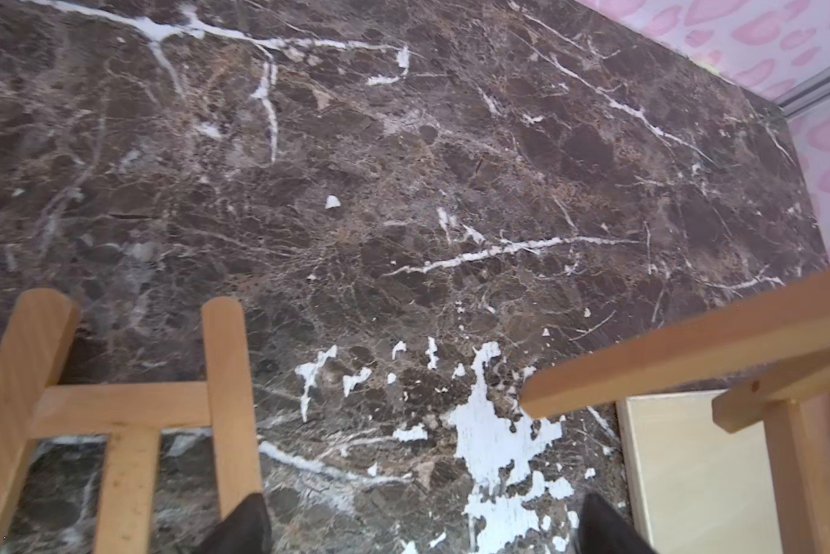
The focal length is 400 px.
Q: Looking at the image, is the bare wooden easel at <29, 409> situated on the gripper's left or right?
A: left
Q: The bare wooden easel at <29, 409>: how far in front of the fingers, along the direction the hand points?
A: ~5.8 centimeters
